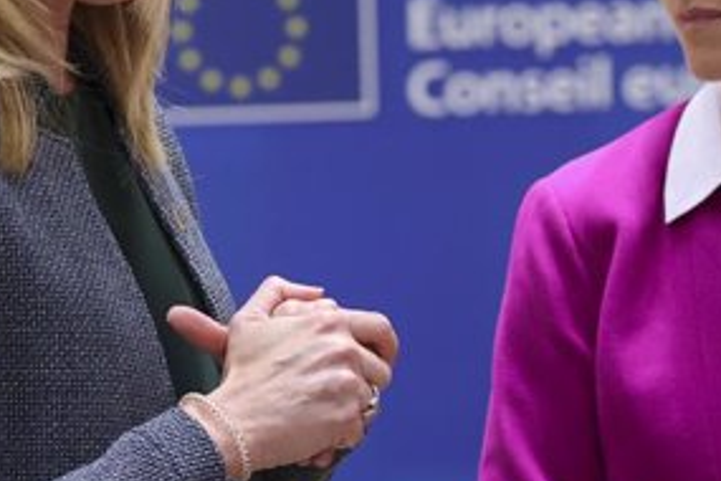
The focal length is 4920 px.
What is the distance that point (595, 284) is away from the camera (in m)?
5.29

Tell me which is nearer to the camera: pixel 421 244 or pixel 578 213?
pixel 578 213

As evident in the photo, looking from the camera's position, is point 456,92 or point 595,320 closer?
point 595,320

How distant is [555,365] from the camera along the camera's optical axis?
5.22m

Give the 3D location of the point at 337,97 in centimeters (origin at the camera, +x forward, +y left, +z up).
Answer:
(1313, 6, 38)

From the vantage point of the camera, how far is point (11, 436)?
4.36 m

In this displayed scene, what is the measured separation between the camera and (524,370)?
523 cm

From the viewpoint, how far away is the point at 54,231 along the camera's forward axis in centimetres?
444

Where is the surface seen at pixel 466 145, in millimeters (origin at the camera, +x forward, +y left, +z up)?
(13206, -285, 255)

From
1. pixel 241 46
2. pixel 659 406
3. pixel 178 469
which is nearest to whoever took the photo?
pixel 178 469

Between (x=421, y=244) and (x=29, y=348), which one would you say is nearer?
(x=29, y=348)

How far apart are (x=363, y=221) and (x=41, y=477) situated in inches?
348

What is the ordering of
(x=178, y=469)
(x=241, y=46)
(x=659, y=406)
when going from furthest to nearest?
(x=241, y=46) → (x=659, y=406) → (x=178, y=469)

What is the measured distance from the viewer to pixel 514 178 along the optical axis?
13260 mm

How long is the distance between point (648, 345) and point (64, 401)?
0.98 meters

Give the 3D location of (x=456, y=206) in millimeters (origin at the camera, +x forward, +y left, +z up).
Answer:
(13224, -258, 92)

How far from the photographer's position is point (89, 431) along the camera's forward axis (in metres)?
4.39

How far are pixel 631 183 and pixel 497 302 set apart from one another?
796cm

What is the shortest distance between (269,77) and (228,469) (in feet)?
29.0

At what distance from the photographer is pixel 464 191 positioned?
13231 mm

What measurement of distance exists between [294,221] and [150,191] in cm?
827

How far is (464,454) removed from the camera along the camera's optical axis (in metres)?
13.3

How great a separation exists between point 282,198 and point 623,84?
0.97 m
